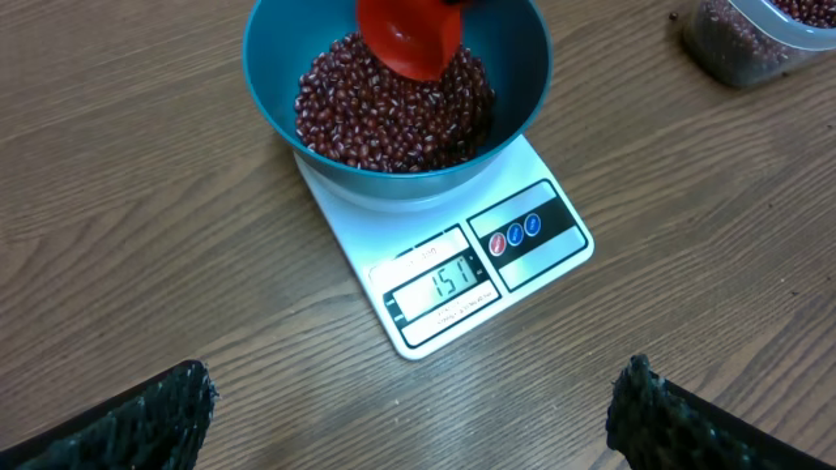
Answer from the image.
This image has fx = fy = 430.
Q1. the move, not forward, that aims the claw at the red scoop at (410, 28)?
Options: left 0.5 cm, then up 7.3 cm | left 0.5 cm, then down 7.3 cm
A1. left 0.5 cm, then up 7.3 cm

Q2. Depth estimate for the white scale at (457, 252), please.
Options: 42.6 cm | 27.4 cm | 66.3 cm | 17.6 cm
A2. 27.4 cm

Q3. State whether the blue bowl at (294, 28) appears left or right of the gripper.
Options: right | left
A3. left

Q4. In gripper-forward terms, how far away is the red scoop at (410, 28) from the tips?
Options: 42.1 cm | 20.8 cm | 85.1 cm
A4. 20.8 cm

Q5. Along the tool's pointing axis, how far past the tip is the display at (451, 278)?
Options: 15.9 cm | 33.7 cm
A5. 15.9 cm

Q6. In this wrist-cam shot, should you move up or down to point straight at the blue bowl at (294, 28)?
Options: down | up
A6. up

Q7. Where is the display at (451, 278) left-right relative to the gripper fingers, and how far?
Options: left 2.0 cm | right 2.0 cm
A7. right 2.0 cm

Q8. Is the white scale at (457, 252) on the left or right of the gripper as seen in the photo?
Options: right | left
A8. right

